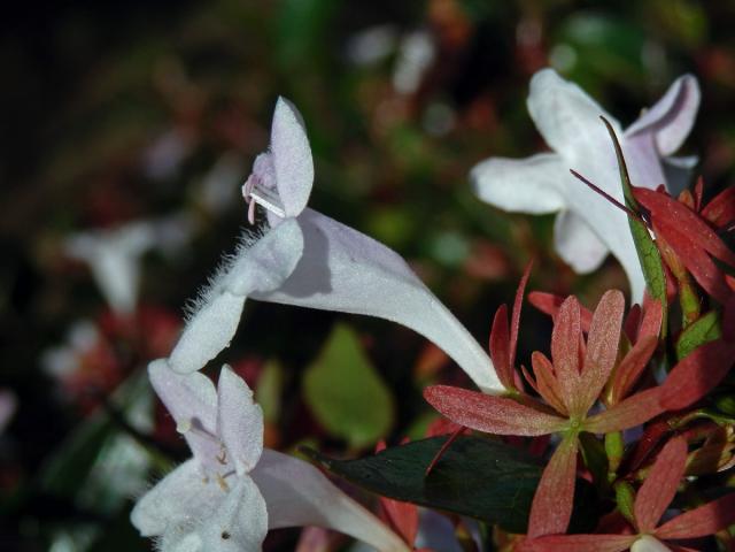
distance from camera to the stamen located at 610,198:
9.0 cm
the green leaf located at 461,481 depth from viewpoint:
8.8 cm
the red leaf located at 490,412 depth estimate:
8.9 cm
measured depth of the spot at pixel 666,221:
8.8 cm
